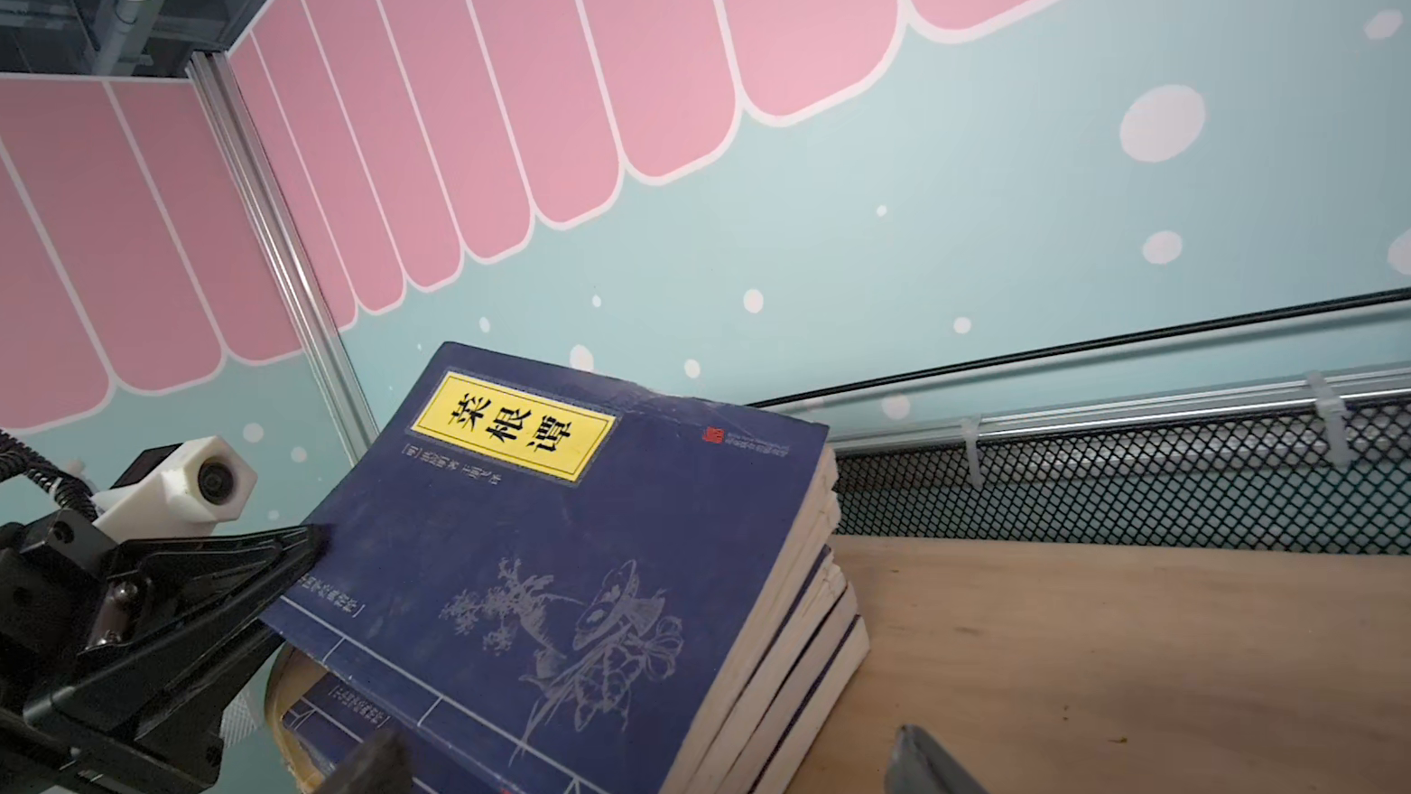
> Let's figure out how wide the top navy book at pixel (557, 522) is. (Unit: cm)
I'd put it at 12.2 cm.
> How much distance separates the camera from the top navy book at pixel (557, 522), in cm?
Around 19.8 cm.
